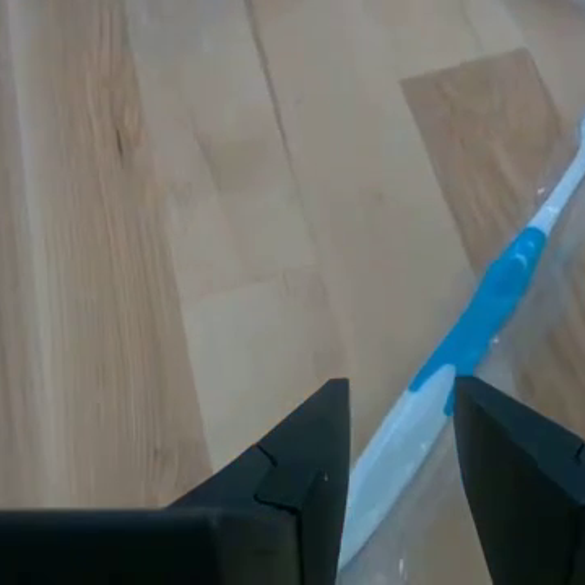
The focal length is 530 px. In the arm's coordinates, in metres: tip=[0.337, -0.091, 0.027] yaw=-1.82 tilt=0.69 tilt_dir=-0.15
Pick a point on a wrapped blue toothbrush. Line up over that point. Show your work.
Wrapped blue toothbrush: at (519, 285)
Spot straight below the gripper: (407, 409)
Offset right in the image ≈ 0.032 m
Offset up in the image ≈ 0.035 m
Image right, in the arm's axes = (cos(yaw), sin(yaw)) = (cos(-1.82), sin(-1.82)) = (-0.247, -0.969)
Image up, in the arm's axes = (-sin(yaw), cos(yaw)) = (0.969, -0.247)
Move = offset right * image right + offset up * image up = 0.032 * (-0.247, -0.969) + 0.035 * (0.969, -0.247) = (0.026, -0.040) m
Target = tip + move = (0.337, -0.091) + (0.026, -0.040) = (0.363, -0.131) m
Distance to move = sqrt(0.026^2 + (-0.040)^2) = 0.048 m
Lined up already (within 0.02 m)? 0.048 >= 0.02, so no
